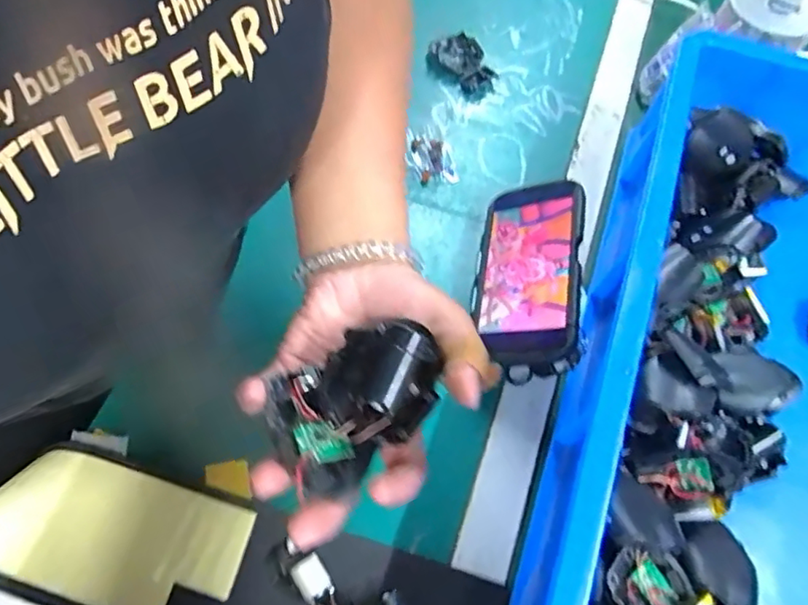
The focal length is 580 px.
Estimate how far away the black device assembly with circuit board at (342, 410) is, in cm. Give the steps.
Edges: (276, 458), (442, 356)
Physical size ≈ 9.0 cm
Size in the image = √((442 − 276)² + (458 − 356)²) = 195 px
Distance = focal length × physical size / size in the image = 580 × 9.0 / 195 = 26.8 cm
